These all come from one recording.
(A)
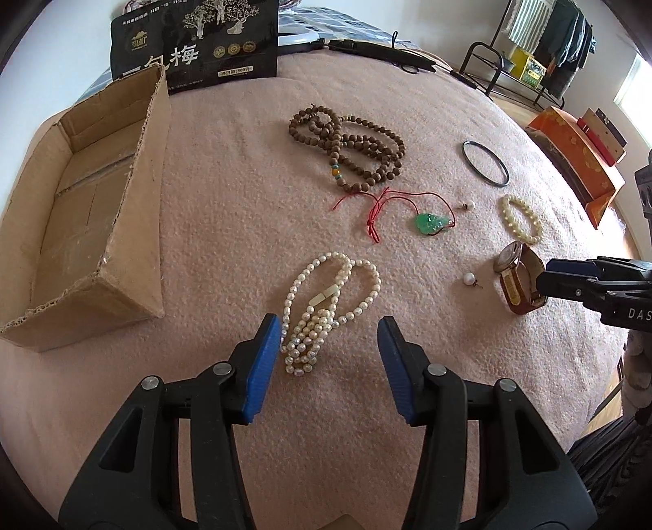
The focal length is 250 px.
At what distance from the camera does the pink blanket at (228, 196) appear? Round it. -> 17 centimeters
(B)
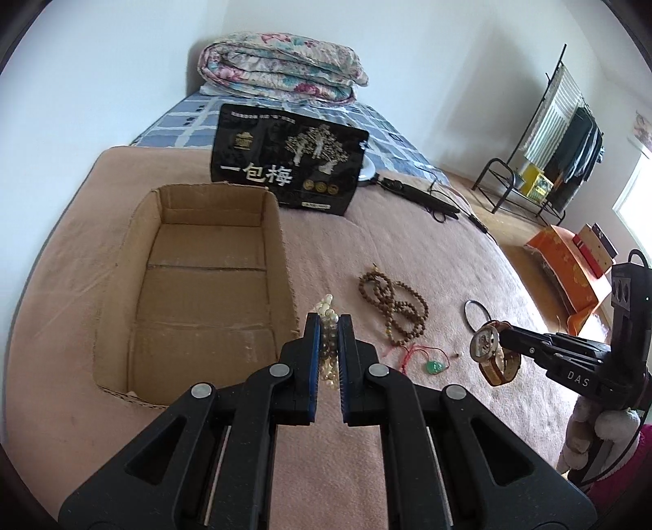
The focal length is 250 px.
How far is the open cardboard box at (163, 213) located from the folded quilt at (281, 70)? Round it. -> 90 centimeters
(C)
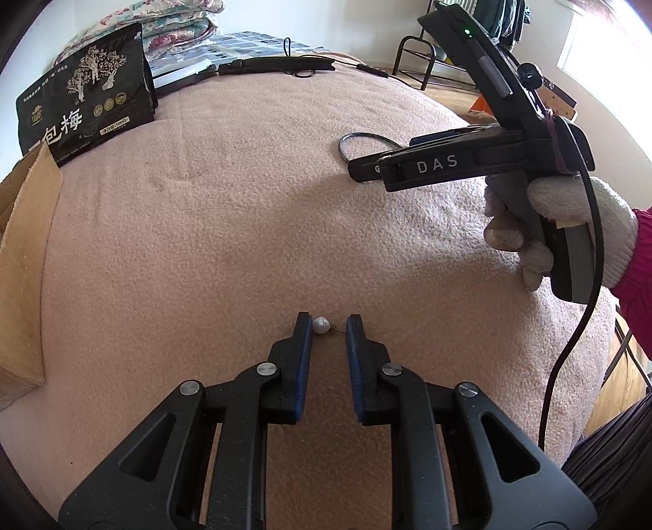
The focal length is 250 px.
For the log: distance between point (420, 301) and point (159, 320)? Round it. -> 15 centimeters
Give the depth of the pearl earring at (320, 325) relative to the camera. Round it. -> 12 centimeters
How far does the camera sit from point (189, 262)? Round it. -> 13 centimeters
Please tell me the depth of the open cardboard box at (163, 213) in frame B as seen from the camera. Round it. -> 29 centimeters
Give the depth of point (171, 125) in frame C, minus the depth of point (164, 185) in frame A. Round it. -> 6 centimeters
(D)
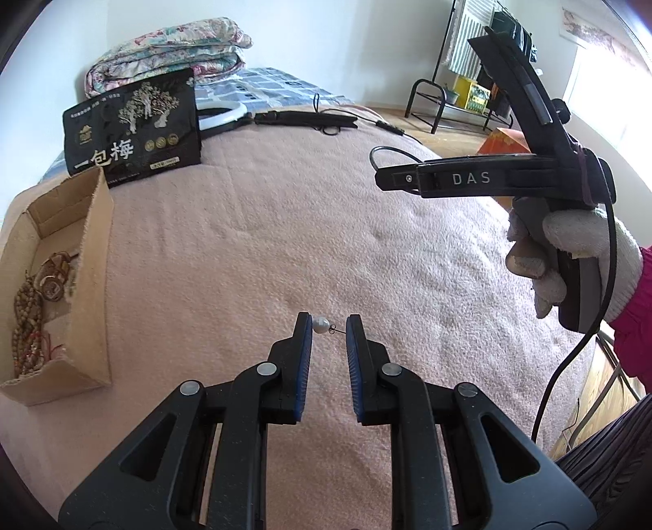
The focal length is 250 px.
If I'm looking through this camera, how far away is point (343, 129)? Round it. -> 48 centimeters
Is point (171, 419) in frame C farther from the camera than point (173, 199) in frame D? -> no
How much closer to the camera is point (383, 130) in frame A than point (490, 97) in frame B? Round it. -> 119 centimeters
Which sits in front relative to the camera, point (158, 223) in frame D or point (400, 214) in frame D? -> point (158, 223) in frame D
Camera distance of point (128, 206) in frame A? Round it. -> 9 centimeters
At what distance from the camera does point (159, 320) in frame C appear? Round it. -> 11 centimeters
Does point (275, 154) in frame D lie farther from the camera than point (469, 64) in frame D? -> no
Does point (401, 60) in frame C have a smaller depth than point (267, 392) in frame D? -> no
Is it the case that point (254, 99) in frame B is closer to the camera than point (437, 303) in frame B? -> no
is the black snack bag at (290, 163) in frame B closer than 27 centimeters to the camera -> no
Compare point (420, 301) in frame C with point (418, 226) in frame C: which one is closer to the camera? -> point (420, 301) in frame C
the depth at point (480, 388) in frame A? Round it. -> 7 centimeters
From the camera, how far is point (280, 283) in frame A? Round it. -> 14 centimeters
